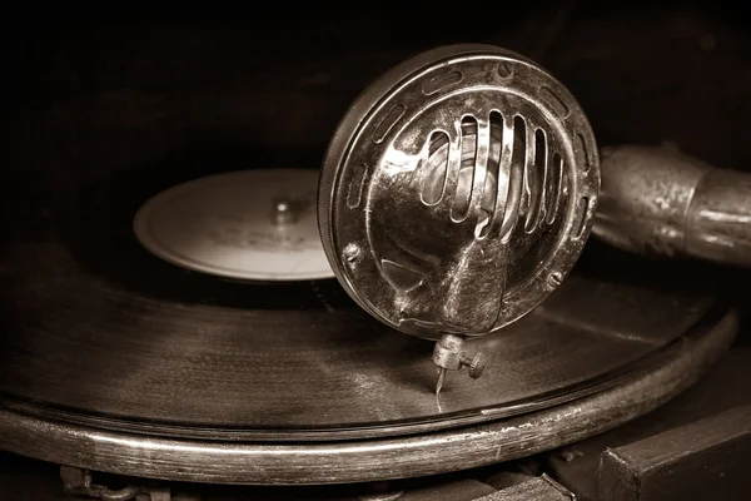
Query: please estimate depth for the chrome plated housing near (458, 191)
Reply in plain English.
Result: The camera is 32.9 cm from the chrome plated housing near (458, 191).
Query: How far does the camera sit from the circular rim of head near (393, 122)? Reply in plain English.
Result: Looks like 32.2 cm.
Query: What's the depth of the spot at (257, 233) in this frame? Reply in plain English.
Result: 42.7 cm or so.
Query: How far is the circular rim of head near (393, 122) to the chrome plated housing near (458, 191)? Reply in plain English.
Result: Just about 2.0 cm.
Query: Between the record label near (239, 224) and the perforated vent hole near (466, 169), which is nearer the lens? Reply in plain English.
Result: Closer: the perforated vent hole
